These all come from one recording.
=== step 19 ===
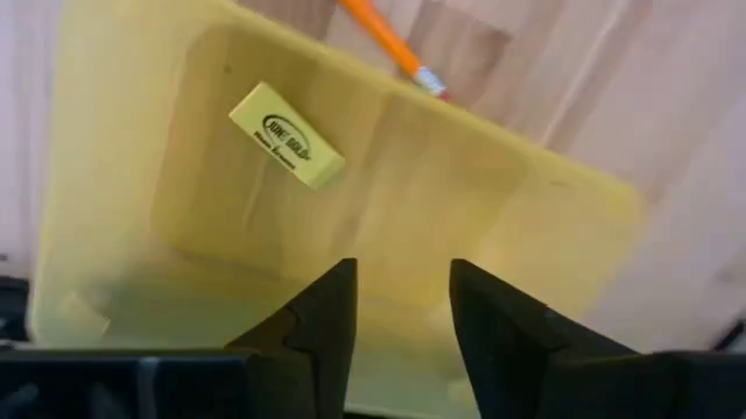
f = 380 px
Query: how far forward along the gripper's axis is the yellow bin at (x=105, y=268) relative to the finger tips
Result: 0.07 meters along the approach axis.
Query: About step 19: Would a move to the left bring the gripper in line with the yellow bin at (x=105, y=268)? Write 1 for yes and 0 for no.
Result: 1
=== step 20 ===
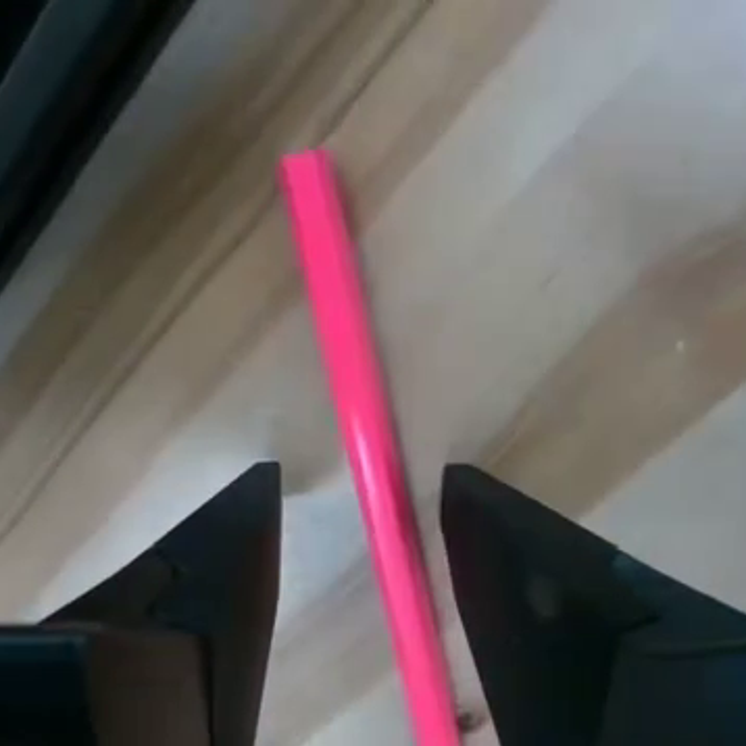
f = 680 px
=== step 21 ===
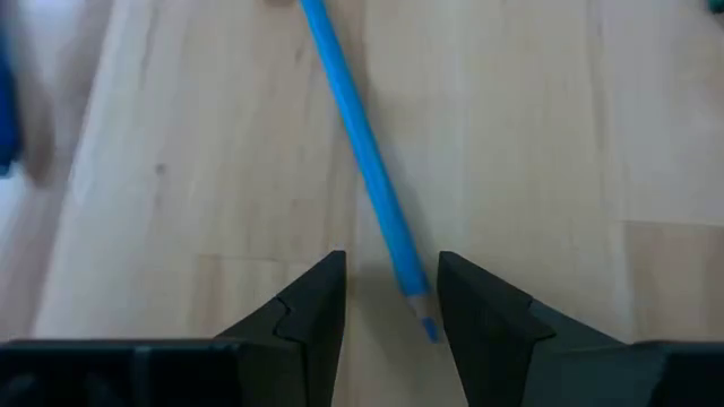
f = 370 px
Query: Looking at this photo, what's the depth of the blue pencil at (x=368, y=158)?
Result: Its depth is about 0.12 meters.
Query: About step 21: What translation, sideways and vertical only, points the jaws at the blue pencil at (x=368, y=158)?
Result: The offset is 0.01 meters to the left and 0.03 meters up.
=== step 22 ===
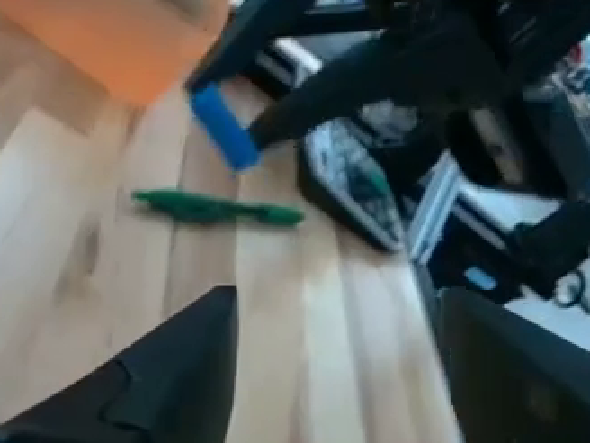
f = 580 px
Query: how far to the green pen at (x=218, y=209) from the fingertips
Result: About 0.25 meters straight-line.
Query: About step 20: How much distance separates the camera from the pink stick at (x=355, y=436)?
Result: It's about 0.11 meters away.
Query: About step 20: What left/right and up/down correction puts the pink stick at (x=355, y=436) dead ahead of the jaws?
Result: 0.00 meters to the left and 0.01 meters up, roughly.
